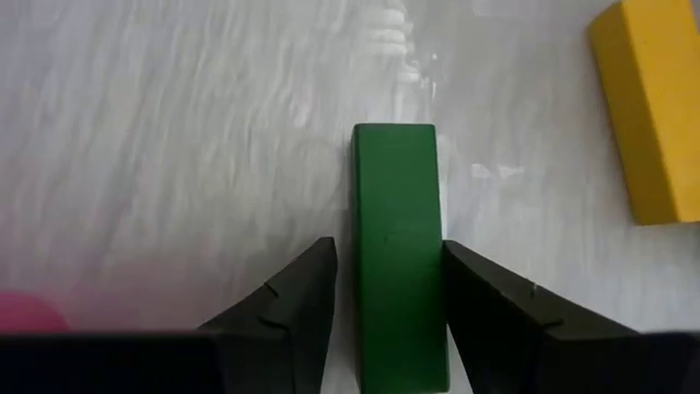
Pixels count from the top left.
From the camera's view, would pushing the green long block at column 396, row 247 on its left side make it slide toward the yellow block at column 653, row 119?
yes
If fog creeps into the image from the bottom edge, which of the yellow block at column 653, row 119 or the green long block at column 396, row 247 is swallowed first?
the green long block
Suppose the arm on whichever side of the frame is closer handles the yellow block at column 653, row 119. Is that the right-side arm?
yes
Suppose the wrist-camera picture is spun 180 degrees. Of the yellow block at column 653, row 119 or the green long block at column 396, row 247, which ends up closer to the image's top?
the green long block
